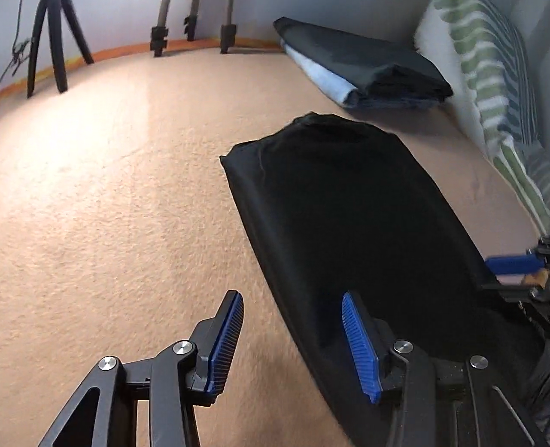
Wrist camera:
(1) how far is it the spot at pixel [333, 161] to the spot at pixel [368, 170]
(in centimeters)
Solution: Just about 3.3 cm.
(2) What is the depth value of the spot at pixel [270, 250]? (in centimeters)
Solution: Somewhere near 15.8 cm.
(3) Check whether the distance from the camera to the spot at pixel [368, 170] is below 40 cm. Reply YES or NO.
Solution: YES
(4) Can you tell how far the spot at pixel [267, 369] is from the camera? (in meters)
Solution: I'd say 0.124 m.
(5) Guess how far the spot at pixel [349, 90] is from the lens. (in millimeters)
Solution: It's about 276 mm away.
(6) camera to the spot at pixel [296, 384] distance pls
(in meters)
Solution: Approximately 0.121 m.
